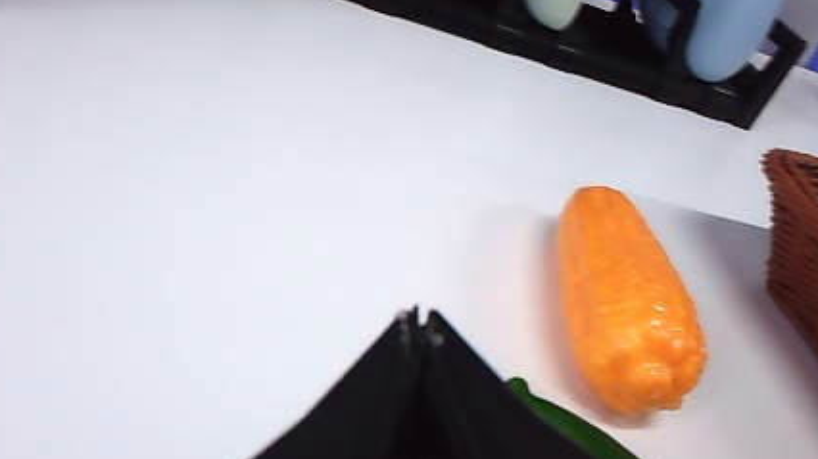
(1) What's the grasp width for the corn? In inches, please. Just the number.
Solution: 1.9
